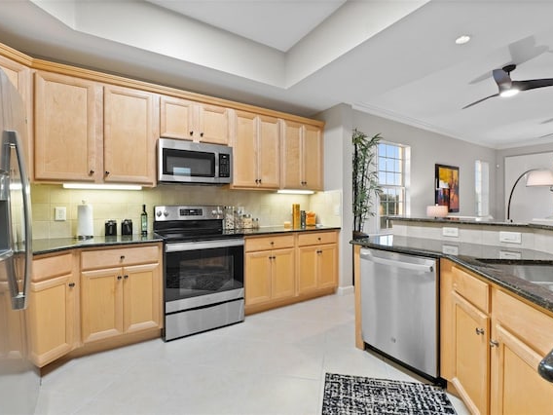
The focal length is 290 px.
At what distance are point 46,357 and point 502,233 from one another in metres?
3.40

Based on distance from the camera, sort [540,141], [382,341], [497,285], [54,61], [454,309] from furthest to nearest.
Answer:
[540,141] > [54,61] > [382,341] > [454,309] > [497,285]

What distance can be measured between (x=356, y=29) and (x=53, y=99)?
2.55 meters

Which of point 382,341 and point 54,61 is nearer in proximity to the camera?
point 382,341

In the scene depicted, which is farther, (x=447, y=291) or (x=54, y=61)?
(x=54, y=61)

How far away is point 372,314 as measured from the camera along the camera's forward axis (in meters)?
2.29

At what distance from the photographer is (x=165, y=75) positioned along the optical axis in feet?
9.82

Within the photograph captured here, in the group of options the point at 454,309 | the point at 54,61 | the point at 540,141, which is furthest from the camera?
the point at 540,141

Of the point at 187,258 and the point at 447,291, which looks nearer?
the point at 447,291

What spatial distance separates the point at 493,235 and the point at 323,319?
1.78 m

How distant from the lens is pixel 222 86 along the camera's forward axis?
10.7ft

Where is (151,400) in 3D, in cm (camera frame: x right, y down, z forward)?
(-79, 122, 186)

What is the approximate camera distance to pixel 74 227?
110 inches

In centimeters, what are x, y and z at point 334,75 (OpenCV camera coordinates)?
(60, -135, 299)

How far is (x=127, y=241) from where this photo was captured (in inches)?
99.5

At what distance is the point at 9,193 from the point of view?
126cm

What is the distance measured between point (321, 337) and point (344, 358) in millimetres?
389

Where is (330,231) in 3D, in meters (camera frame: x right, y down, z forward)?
(0.71, 0.31, 3.80)

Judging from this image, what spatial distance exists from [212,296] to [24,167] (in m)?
1.89

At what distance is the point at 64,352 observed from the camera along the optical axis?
7.37 ft

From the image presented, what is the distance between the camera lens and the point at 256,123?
3.52 m

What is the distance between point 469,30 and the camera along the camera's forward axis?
85.4 inches

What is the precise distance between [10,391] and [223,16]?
2.90 m
